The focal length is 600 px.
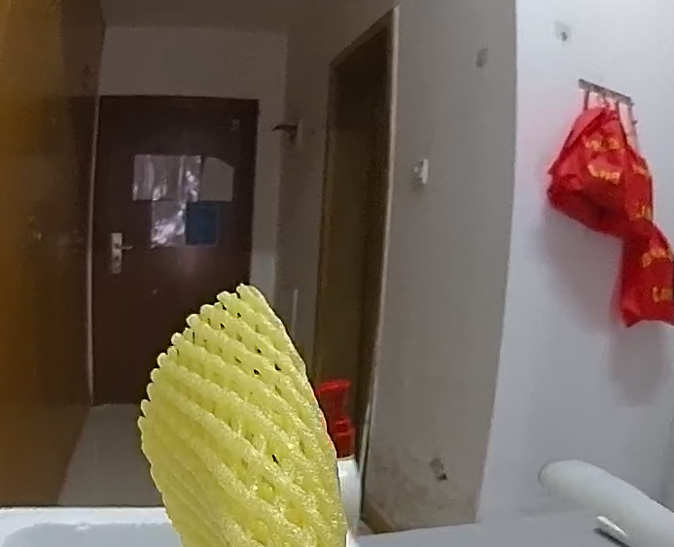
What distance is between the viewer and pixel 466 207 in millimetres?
1710

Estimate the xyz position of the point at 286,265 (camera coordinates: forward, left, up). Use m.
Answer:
(3.680, 0.306, 0.050)

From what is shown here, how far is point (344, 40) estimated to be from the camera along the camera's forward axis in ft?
9.34

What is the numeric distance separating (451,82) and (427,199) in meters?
0.40

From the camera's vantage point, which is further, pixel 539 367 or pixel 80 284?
pixel 80 284

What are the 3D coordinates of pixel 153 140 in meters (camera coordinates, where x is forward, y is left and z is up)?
(3.749, 1.161, 0.919)

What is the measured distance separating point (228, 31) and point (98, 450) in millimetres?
2844

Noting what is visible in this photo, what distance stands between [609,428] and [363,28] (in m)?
1.95

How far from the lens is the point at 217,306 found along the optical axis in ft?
0.56

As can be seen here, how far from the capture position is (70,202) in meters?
2.78

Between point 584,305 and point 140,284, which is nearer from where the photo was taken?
point 584,305

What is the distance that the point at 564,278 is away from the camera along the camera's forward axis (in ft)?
5.03

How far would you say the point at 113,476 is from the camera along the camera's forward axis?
98.01 inches

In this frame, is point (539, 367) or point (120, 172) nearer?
point (539, 367)

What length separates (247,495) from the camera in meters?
0.11

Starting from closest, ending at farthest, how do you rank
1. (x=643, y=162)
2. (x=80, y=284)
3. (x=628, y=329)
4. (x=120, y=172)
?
(x=643, y=162)
(x=628, y=329)
(x=80, y=284)
(x=120, y=172)

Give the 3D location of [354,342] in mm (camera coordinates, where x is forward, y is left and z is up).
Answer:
(2975, -87, -343)

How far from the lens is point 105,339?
12.083 feet

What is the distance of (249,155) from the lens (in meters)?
3.94

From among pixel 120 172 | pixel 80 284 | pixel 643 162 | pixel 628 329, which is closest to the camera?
pixel 643 162

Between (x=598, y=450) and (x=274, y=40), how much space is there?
339.8cm

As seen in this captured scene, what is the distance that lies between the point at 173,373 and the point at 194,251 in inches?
150.22

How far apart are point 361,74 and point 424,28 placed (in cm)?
77.6
